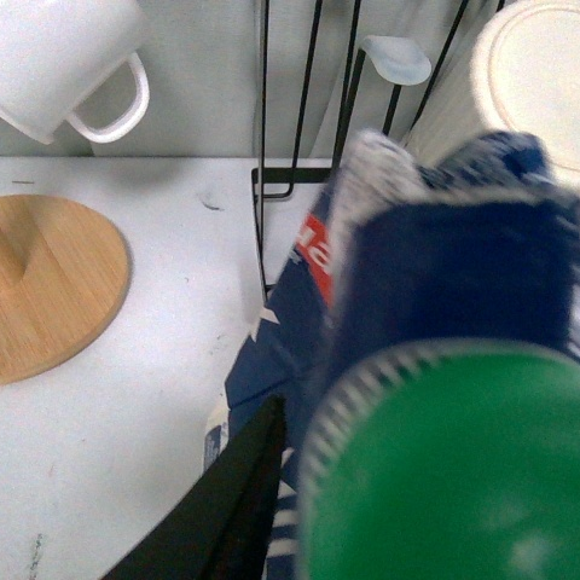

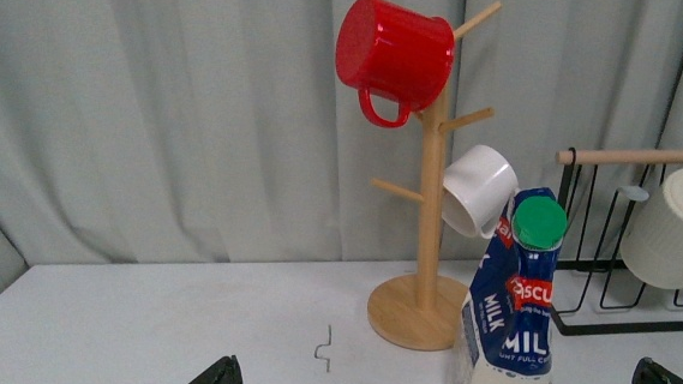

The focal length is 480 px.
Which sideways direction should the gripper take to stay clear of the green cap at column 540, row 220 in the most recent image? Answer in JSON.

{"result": "left"}

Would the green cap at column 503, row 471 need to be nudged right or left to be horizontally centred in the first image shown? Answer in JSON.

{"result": "left"}

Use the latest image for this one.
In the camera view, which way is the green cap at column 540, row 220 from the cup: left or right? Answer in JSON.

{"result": "right"}

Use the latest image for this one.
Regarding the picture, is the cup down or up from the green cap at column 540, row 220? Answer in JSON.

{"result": "up"}

